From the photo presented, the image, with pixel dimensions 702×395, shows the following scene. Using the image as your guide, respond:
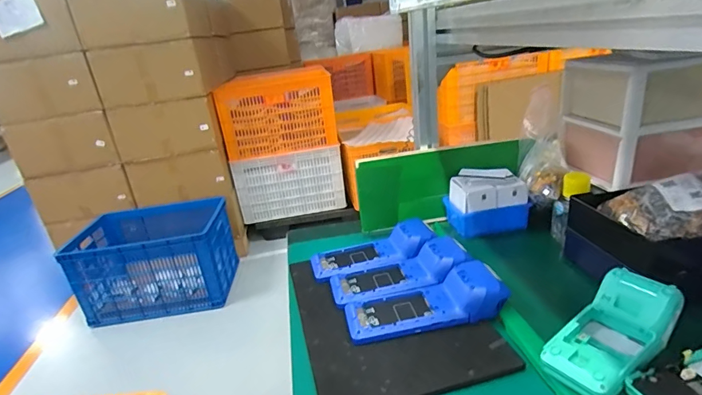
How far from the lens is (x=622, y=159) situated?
643mm

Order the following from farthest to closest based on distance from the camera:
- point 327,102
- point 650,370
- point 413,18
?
point 327,102
point 413,18
point 650,370

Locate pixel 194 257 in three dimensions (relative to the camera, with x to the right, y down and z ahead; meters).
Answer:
(-0.778, 0.297, 2.026)

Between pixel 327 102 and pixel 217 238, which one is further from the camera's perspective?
pixel 327 102

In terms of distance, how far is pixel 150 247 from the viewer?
1.906m

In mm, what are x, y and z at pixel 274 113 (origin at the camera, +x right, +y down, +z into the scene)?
(-431, -475, 2296)

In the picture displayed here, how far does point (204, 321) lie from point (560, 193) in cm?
190.5

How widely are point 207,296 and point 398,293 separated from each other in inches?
65.38

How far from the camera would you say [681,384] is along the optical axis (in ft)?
1.388

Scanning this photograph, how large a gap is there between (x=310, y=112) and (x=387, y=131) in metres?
0.612

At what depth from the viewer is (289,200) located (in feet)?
8.331

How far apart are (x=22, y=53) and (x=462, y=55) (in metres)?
2.395

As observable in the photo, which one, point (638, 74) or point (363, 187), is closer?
point (638, 74)

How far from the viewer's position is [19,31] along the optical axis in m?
2.107

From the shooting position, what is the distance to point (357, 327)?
560 mm

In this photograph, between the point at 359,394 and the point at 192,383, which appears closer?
the point at 359,394

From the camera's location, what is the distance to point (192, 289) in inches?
81.06

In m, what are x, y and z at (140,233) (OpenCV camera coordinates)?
(-1.167, 0.200, 2.252)

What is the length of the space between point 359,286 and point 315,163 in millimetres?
1821

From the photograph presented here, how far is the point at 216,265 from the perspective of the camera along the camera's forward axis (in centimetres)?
206.0

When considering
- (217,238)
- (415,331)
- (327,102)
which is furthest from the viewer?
(327,102)

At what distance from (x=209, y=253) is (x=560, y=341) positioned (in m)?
1.797

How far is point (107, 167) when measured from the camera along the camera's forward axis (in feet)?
7.383
